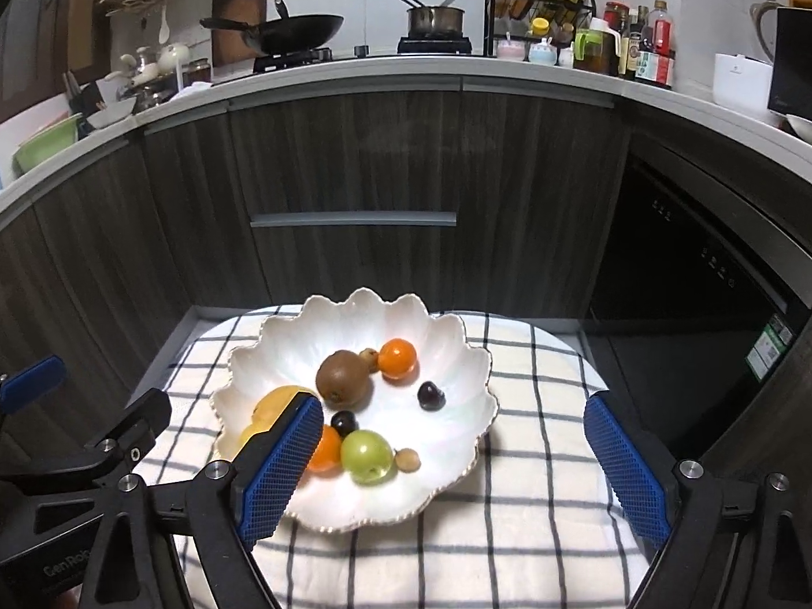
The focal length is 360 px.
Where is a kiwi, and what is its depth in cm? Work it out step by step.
Pixel: (343, 378)
Edges: (325, 358), (361, 399)
Apparent size = √((361 − 325)² + (399 − 358)²) = 55 px
Physical size ≈ 5.6 cm
Depth = focal length × physical size / apparent size = 360 × 5.6 / 55 = 36.7 cm
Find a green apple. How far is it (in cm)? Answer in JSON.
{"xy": [365, 451], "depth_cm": 28.2}
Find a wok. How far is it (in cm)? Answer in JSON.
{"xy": [288, 33], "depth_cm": 71.7}
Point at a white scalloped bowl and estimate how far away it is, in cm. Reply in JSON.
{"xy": [291, 346], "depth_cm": 39.5}
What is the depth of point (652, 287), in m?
0.653
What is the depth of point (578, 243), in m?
0.921
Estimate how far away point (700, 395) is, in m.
0.467
